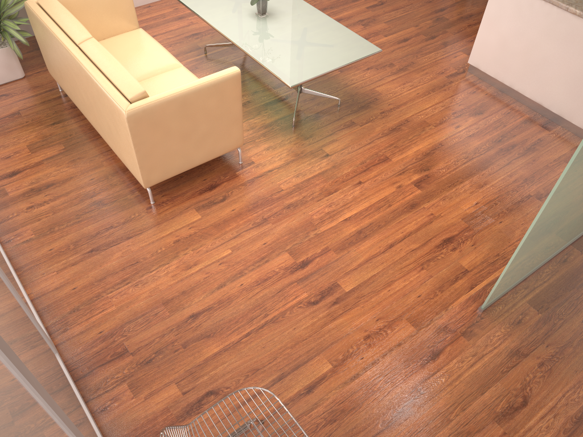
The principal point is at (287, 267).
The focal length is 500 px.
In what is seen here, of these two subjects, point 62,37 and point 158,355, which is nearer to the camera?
point 158,355

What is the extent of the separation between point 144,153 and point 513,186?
280 cm

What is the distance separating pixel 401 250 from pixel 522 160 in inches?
59.7

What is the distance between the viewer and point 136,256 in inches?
134

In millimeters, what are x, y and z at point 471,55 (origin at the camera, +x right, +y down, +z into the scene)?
(1765, -2032, 4819)

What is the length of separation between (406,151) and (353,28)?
6.77 ft

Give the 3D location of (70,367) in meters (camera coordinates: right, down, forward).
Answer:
(-1.25, 0.58, 2.89)

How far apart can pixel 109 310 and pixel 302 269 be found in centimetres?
126

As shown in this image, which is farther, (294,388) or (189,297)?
(189,297)

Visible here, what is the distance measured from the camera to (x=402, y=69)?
16.2 feet

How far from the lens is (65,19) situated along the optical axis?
3.69 m

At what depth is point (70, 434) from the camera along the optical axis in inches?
58.8

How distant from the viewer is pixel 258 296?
3229 mm

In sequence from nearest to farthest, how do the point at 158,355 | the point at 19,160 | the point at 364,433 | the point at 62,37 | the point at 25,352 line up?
1. the point at 25,352
2. the point at 364,433
3. the point at 158,355
4. the point at 62,37
5. the point at 19,160

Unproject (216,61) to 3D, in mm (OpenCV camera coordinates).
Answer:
(-698, -2027, 4938)

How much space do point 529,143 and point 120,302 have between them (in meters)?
3.55

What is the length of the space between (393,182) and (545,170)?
4.19 feet

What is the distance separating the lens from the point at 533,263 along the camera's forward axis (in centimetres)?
325

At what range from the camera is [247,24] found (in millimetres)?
4272

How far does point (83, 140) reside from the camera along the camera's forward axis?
4131mm

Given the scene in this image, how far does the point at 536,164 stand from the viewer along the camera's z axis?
4.12 meters

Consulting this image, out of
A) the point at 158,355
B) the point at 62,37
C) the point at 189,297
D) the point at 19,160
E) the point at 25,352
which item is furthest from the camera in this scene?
the point at 19,160

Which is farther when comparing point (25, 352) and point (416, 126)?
point (416, 126)
